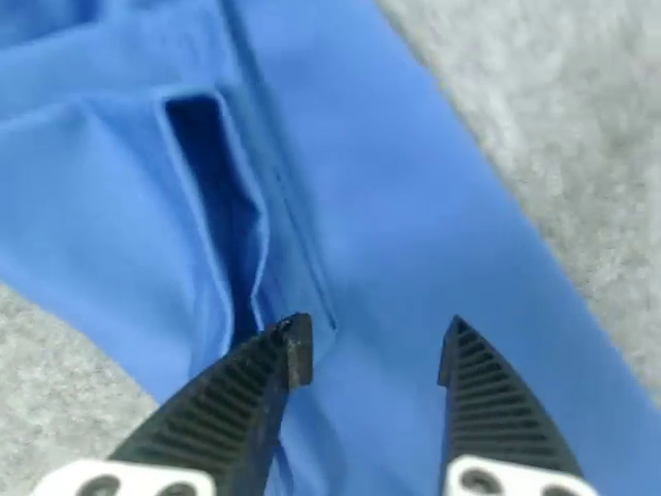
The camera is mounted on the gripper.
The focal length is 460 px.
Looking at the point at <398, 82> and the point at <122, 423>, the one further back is the point at <122, 423>.
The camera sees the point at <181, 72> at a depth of 13.3 centimeters.
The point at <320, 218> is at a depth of 14.9 centimeters.
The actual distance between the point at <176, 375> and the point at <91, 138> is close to 8.0 centimeters.
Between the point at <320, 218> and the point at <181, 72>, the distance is 5.8 centimeters.
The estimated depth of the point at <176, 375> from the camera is 15.9 centimeters.
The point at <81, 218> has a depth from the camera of 14.3 centimeters.
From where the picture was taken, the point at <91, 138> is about 13.2 centimeters away.
